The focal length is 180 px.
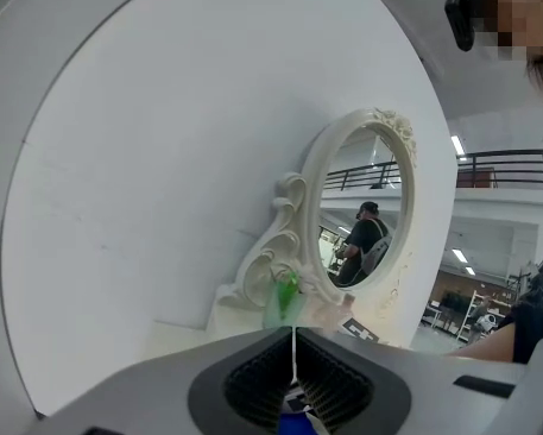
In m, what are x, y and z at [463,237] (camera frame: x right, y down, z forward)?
(4.064, 0.295, 2.519)

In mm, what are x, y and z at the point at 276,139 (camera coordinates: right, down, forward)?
(8, -189, 425)

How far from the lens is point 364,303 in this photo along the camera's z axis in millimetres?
517

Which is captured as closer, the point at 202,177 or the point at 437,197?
the point at 202,177

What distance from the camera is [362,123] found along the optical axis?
457 mm

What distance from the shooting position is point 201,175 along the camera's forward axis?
382 mm

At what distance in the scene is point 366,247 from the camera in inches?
21.87

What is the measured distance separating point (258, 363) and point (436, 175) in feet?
3.636

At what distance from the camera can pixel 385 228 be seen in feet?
1.930

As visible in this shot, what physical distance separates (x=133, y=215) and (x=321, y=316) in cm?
51.6

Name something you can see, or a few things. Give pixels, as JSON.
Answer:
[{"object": "mirror", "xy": [366, 215]}]

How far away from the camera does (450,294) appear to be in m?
3.606

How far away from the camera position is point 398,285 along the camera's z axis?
1.916 feet

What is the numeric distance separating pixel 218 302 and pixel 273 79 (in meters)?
0.551

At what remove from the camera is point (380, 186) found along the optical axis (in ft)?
1.859

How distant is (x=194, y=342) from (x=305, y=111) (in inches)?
24.42

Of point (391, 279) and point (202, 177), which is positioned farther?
point (391, 279)
